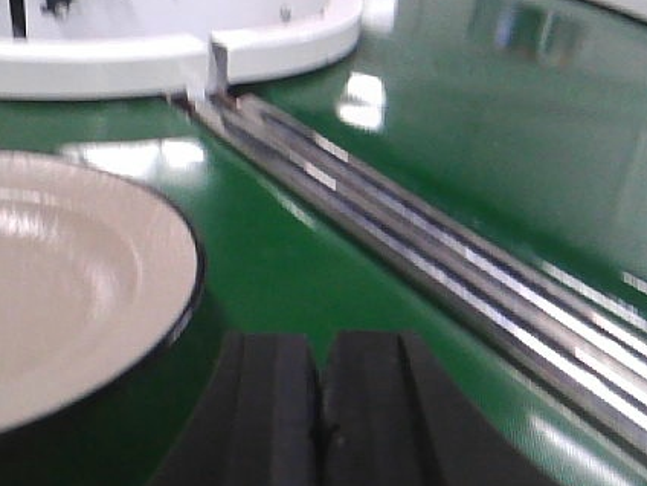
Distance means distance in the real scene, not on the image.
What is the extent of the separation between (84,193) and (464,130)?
37.1 centimetres

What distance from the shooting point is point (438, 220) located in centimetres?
51.6

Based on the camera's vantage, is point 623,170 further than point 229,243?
Yes

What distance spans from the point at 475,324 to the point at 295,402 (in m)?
0.330

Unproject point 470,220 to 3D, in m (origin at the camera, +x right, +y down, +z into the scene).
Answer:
(0.101, -0.015, 0.521)

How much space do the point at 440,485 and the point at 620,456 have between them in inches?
11.53

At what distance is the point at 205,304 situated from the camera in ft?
1.308

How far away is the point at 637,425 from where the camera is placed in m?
0.361

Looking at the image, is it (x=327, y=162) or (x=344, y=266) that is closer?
(x=344, y=266)

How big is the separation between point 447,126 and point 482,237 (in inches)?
7.58

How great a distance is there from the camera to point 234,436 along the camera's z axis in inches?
3.62

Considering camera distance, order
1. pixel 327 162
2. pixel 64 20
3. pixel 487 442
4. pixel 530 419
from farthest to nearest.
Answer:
pixel 64 20 > pixel 327 162 > pixel 530 419 > pixel 487 442

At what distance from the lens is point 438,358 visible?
384 millimetres

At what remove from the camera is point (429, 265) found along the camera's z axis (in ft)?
1.520

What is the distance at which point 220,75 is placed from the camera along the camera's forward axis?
67.3 centimetres

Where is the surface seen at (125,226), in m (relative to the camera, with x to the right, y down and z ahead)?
(-0.098, -0.008, 0.375)

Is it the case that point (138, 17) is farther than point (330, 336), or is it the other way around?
point (138, 17)

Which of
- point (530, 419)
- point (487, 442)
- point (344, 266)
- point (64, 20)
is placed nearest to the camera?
point (487, 442)

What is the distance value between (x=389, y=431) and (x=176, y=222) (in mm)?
284

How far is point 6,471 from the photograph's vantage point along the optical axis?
0.296 metres

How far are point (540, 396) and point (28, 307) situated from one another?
0.791ft

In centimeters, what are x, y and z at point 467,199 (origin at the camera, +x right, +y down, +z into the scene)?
(10.4, -3.1, 54.8)

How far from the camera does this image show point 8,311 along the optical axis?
13.48 inches
